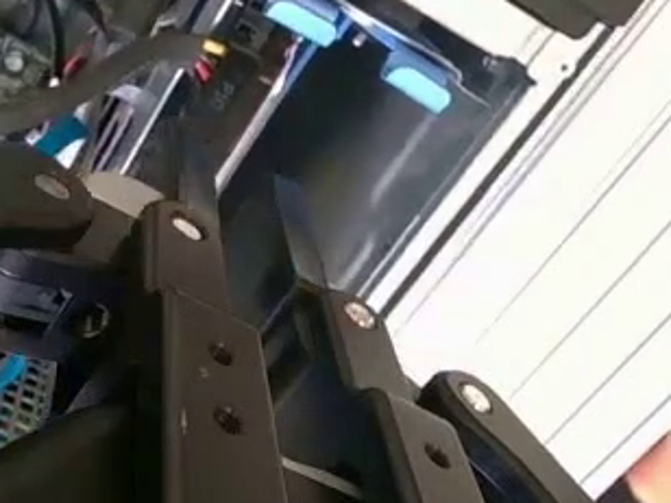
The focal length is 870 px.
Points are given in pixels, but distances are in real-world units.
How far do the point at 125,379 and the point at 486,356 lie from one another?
379 mm

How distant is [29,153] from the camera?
111 mm

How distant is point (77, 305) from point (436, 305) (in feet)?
1.12

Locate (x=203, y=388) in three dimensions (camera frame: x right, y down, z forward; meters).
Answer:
(-0.013, 0.014, 0.086)

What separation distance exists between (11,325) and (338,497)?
0.145ft

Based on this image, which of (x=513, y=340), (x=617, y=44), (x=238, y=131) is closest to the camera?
(x=238, y=131)

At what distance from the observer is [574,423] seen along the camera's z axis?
49.5cm

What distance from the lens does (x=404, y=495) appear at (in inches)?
3.54

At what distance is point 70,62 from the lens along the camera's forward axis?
316 millimetres

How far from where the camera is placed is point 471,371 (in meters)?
0.46

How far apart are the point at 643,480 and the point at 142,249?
60.3 cm

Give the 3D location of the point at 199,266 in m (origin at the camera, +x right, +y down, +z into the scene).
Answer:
(-0.018, 0.002, 0.114)

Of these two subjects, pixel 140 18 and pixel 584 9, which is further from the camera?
pixel 584 9

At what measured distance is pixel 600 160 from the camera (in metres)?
0.41

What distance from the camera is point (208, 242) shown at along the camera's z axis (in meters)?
0.12

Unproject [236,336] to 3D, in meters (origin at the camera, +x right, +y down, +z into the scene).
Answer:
(-0.011, 0.010, 0.098)

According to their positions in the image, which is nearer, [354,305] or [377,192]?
[354,305]

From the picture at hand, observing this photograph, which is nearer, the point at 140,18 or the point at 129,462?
the point at 129,462

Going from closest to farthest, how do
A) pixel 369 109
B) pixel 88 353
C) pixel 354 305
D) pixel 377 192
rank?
1. pixel 88 353
2. pixel 354 305
3. pixel 377 192
4. pixel 369 109

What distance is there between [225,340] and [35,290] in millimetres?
26

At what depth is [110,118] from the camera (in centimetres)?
25.0

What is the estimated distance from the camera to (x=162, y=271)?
0.11m

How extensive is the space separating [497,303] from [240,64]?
0.27m
